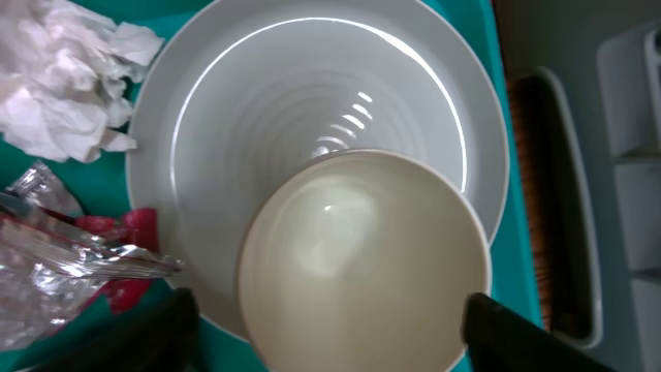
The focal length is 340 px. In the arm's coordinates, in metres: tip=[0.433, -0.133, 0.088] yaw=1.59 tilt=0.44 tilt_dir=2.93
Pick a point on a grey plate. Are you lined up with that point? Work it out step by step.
Grey plate: pixel (290, 81)
Going straight down, the gripper lands at: (311, 243)
Offset right in the picture ~ -0.011 m
Offset up in the picture ~ 0.087 m
Picture right, in the arm's axes = (cos(yaw), sin(yaw)) = (cos(1.59), sin(1.59)) = (-0.019, 1.000)
Picture up, in the arm's axes = (-sin(yaw), cos(yaw)) = (-1.000, -0.019)
Move = offset right * picture right + offset up * picture up = -0.011 * (-0.019, 1.000) + 0.087 * (-1.000, -0.019) = (-0.087, -0.013) m
Goal = tip + move = (0.433, -0.133) + (-0.087, -0.013) = (0.346, -0.146) m
Distance to move = sqrt((-0.087)**2 + (-0.013)**2) = 0.088 m
Lined up (within 0.02 m)? 0.088 >= 0.02, so no
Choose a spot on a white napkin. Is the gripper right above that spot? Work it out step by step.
White napkin: pixel (69, 53)
Going straight down, the gripper lands at: (311, 243)
Offset right in the picture ~ -0.105 m
Offset up in the picture ~ 0.088 m
Picture right, in the arm's axes = (cos(yaw), sin(yaw)) = (cos(1.59), sin(1.59)) = (-0.019, 1.000)
Picture up, in the arm's axes = (-sin(yaw), cos(yaw)) = (-1.000, -0.019)
Move = offset right * picture right + offset up * picture up = -0.105 * (-0.019, 1.000) + 0.088 * (-1.000, -0.019) = (-0.086, -0.107) m
Goal = tip + move = (0.433, -0.133) + (-0.086, -0.107) = (0.347, -0.240) m
Distance to move = sqrt((-0.086)**2 + (-0.107)**2) = 0.137 m
Lined up (within 0.02 m)? 0.137 >= 0.02, so no
